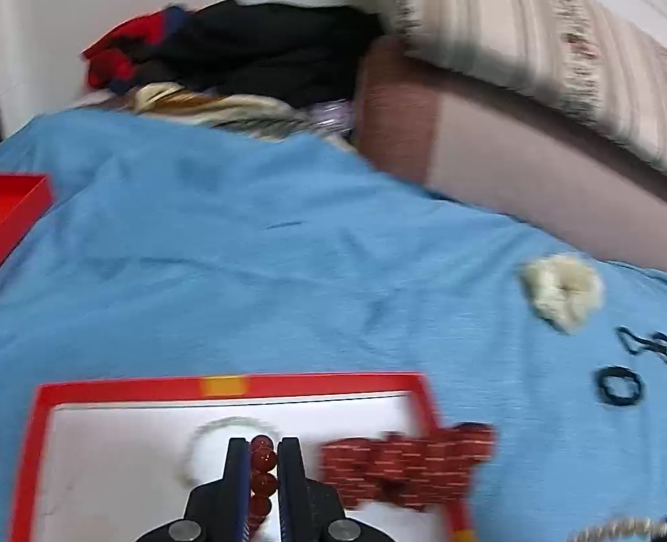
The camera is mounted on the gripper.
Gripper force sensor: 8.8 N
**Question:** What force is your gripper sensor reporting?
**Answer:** My gripper force sensor reads 8.8 N.

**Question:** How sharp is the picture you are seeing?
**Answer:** Somewhat blurry

**Question:** Range to the surface at 519,488 (centimeters)? Round it. Say it as you would aloud.
**Answer:** Twenty-five centimetres

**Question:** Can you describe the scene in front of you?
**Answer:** A blue cloth covers a surface, with a red-rimmed white box or tray at the front holding a pale ring and a red patterned bow-like item. My gripper is holding a string of reddish-brown beads over it. A cream scrunchie and dark bands lie to the right, with a striped cushion and a pile of clothes or fabric behind.

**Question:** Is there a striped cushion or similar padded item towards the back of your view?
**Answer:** Yes, at the upper right.

